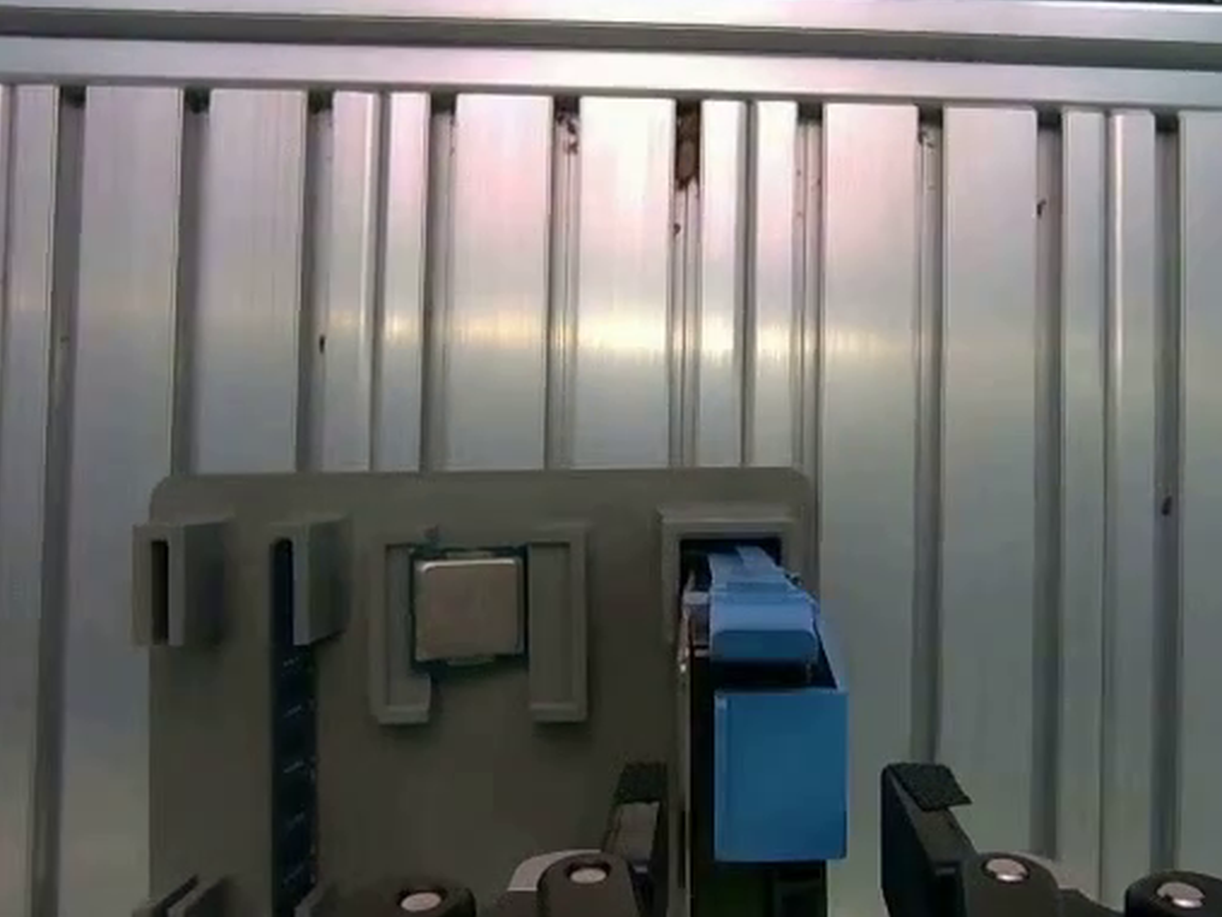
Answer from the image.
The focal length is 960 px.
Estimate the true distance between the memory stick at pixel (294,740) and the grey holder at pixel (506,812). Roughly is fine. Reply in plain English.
That's roughly 7 cm.
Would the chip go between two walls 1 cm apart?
Nope
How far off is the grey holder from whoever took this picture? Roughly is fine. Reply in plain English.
Roughly 30 cm.
